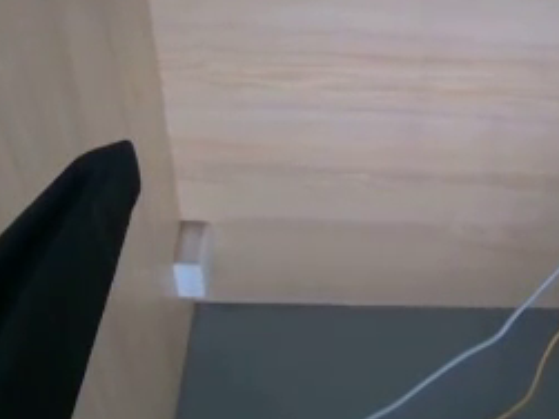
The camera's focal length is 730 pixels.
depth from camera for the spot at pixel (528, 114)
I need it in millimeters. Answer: 917 millimeters
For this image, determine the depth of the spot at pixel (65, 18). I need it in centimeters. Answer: 56.9 centimeters
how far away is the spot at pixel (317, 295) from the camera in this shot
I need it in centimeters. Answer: 120.7 centimeters
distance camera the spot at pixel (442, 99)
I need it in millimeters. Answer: 908 millimeters
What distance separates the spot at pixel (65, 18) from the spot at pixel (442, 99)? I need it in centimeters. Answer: 49.3 centimeters
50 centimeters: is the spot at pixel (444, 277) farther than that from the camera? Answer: yes
